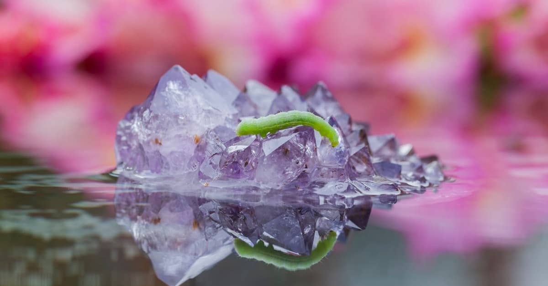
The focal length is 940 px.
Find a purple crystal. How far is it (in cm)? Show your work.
Position in the image: (250, 172)
Endpoints: (121, 175), (441, 169)
Size in pixels = √((441 - 121)² + (175 - 169)²) = 320 px
True size ≈ 7.3 cm
Depth = focal length × true size / size in pixels = 940 × 7.3 / 320 = 21.4 cm
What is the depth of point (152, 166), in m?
0.227
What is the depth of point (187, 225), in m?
0.187
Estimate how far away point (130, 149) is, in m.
0.234
